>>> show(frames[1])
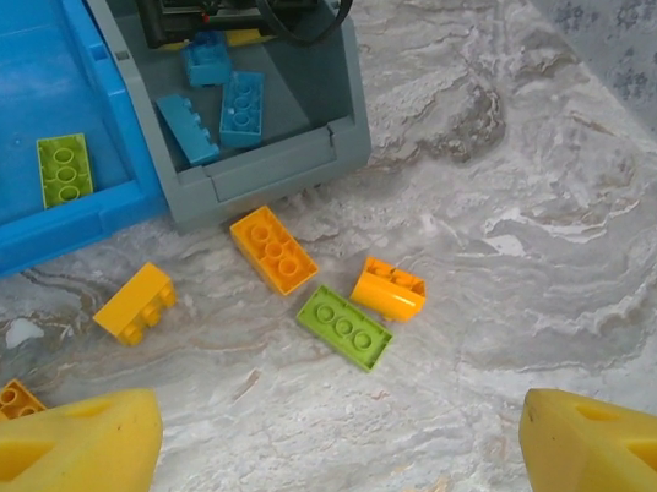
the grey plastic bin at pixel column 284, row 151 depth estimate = 33.1 centimeters
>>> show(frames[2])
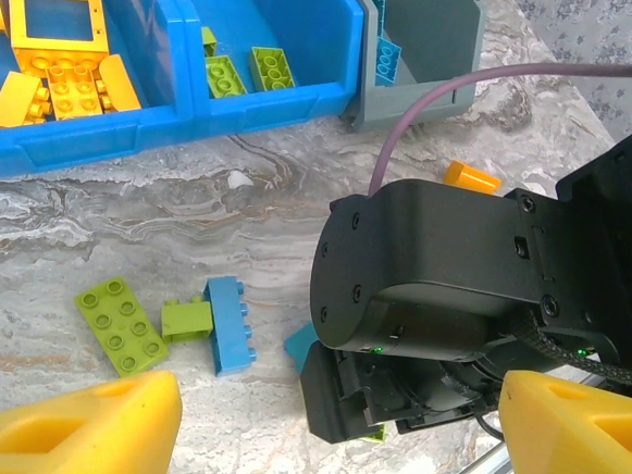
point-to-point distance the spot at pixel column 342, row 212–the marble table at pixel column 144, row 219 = 21.9 centimeters
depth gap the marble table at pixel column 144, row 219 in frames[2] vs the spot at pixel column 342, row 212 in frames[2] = 16.7 centimeters
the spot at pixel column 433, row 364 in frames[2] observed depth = 20.7 centimeters
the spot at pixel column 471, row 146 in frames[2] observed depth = 50.2 centimeters
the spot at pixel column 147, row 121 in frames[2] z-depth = 30.6 centimeters
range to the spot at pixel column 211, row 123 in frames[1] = 39.4 centimeters
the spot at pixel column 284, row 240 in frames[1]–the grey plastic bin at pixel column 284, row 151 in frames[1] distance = 6.3 centimeters
